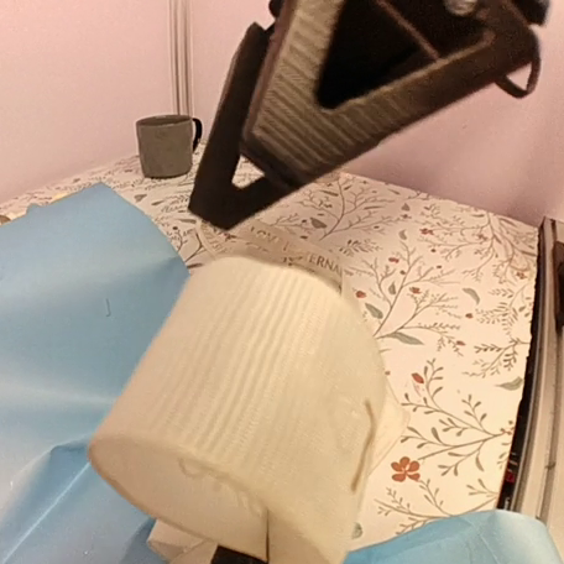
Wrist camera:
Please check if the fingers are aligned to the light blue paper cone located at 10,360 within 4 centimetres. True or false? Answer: false
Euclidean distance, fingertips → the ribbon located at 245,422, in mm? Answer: ~46 millimetres
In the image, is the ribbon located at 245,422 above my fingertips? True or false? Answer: true
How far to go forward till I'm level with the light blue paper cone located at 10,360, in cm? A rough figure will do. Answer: ~6 centimetres
